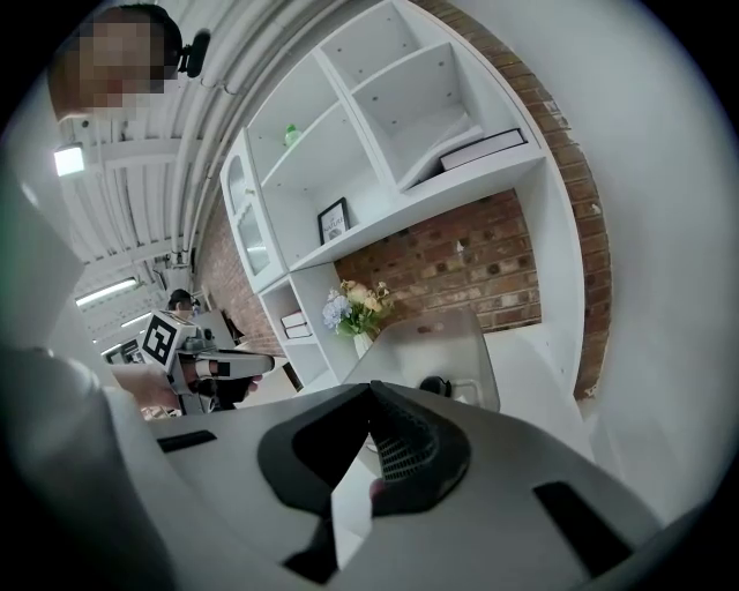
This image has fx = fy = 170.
**Question:** Which has the larger distance to the camera, pixel 269,364 or the box seen at 445,345?
**Answer:** the box seen at 445,345

**Question:** I'd like the distance from the camera to pixel 234,251.
**Answer:** around 135.1 centimeters

